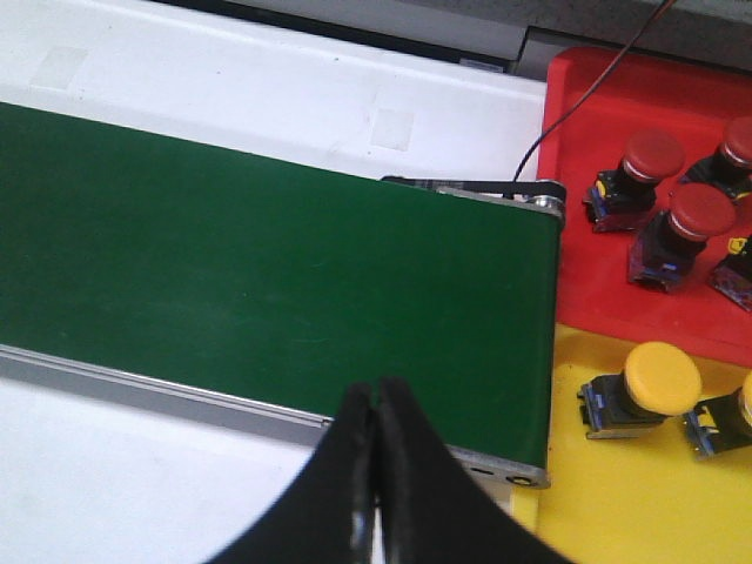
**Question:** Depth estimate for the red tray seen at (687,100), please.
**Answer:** about 0.472 m

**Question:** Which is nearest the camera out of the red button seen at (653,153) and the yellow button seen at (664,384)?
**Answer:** the yellow button

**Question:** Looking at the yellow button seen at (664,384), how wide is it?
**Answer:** about 0.037 m

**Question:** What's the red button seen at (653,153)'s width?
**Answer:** about 0.035 m

